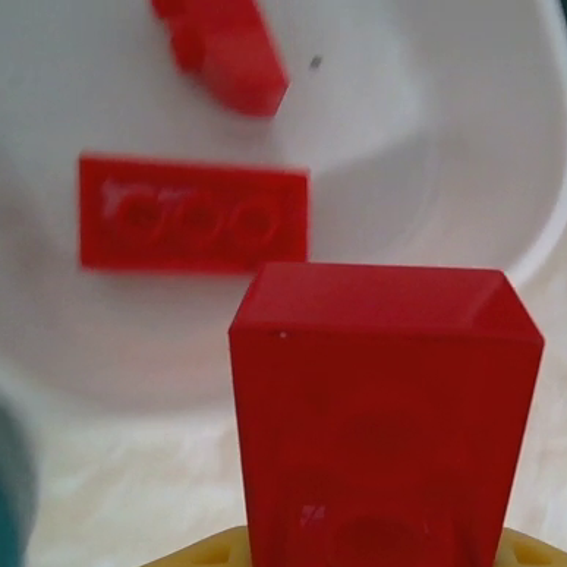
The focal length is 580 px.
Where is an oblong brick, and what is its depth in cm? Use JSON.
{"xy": [192, 214], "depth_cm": 16.6}
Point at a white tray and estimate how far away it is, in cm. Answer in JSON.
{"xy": [551, 185], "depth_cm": 15.5}
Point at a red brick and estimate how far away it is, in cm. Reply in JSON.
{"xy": [383, 463], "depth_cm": 6.3}
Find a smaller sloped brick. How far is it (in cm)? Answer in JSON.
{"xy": [221, 53], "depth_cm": 15.8}
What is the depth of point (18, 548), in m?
0.13
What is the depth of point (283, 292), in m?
0.07
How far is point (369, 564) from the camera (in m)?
0.07
